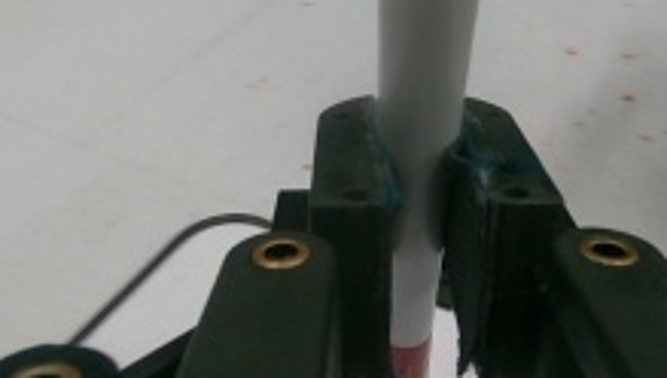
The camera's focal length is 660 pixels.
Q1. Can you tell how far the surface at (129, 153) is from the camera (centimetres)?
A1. approximately 23.3 cm

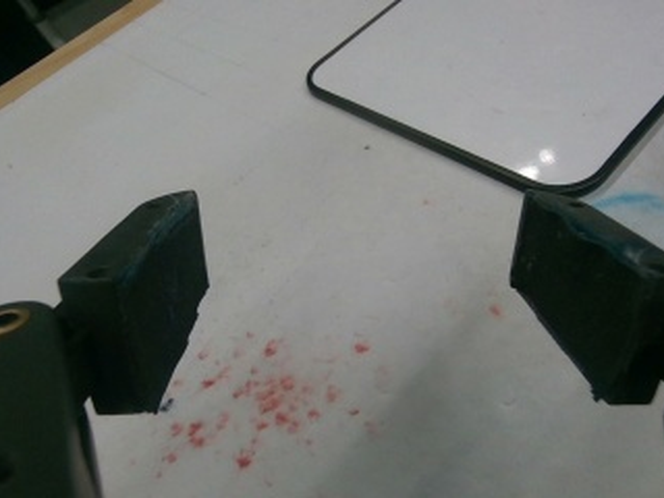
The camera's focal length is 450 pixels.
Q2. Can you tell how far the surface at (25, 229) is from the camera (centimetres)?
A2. approximately 23.7 cm

